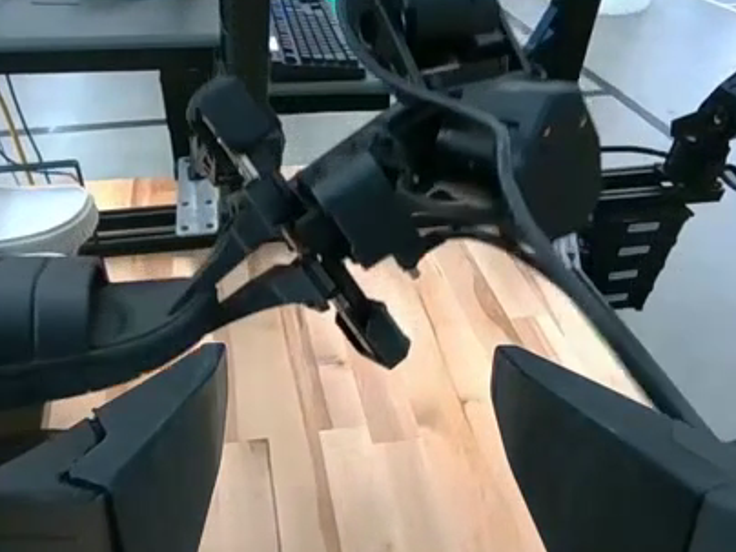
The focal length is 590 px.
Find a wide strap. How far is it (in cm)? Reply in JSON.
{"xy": [0, 306], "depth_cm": 30.1}
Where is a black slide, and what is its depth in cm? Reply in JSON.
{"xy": [30, 334], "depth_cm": 30.2}
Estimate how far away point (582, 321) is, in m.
0.62
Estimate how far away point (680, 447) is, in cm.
6.6
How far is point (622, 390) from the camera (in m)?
0.55
